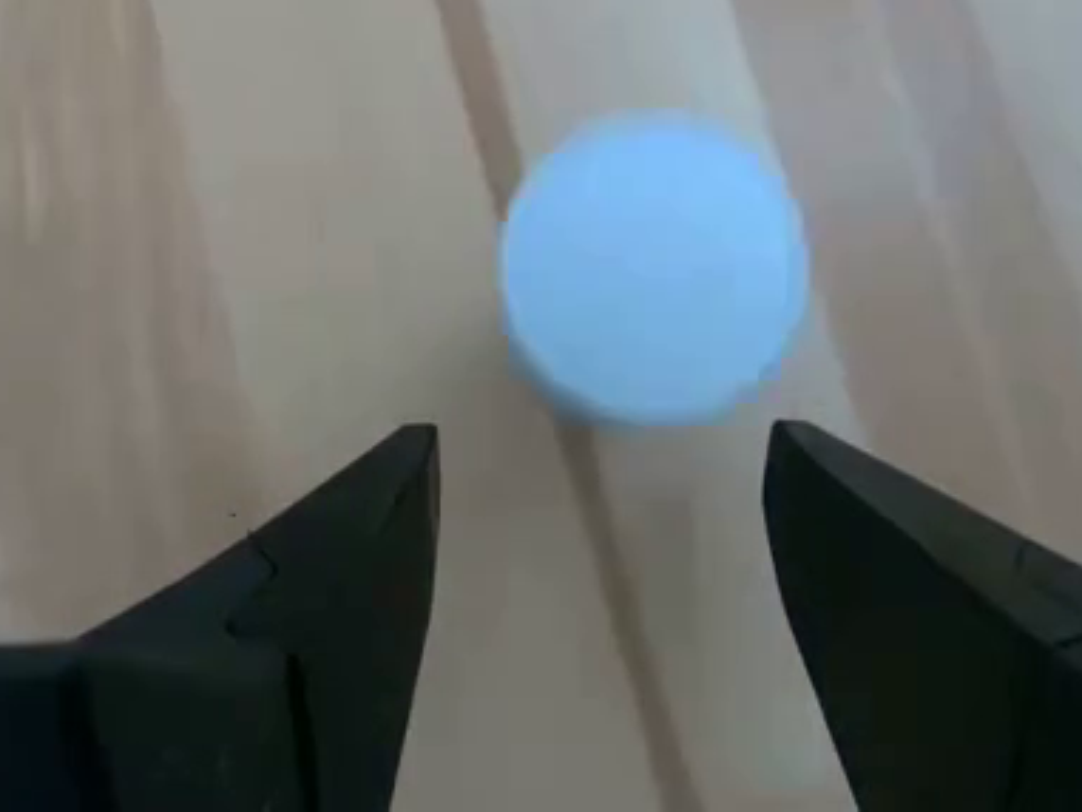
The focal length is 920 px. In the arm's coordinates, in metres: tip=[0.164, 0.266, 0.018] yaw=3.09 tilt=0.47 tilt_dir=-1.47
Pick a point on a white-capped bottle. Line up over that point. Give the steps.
White-capped bottle: at (651, 271)
Spot straight below the gripper: (607, 449)
Error right in the picture ≈ 0.003 m
Error up in the picture ≈ 0.018 m
Picture right, in the arm's axes = (cos(yaw), sin(yaw)) = (cos(3.09), sin(3.09)) = (-0.999, 0.052)
Picture up, in the arm's axes = (-sin(yaw), cos(yaw)) = (-0.052, -0.999)
Move = error right × picture right + error up × picture up = 0.003 × (-0.999, 0.052) + 0.018 × (-0.052, -0.999) = (-0.004, -0.018) m
Goal = tip + move = (0.164, 0.266) + (-0.004, -0.018) = (0.160, 0.248) m
Length of the move = √((-0.004)² + (-0.018)²) = 0.018 m
Already lined up (within 0.02 m)? 0.018 < 0.02, so yes
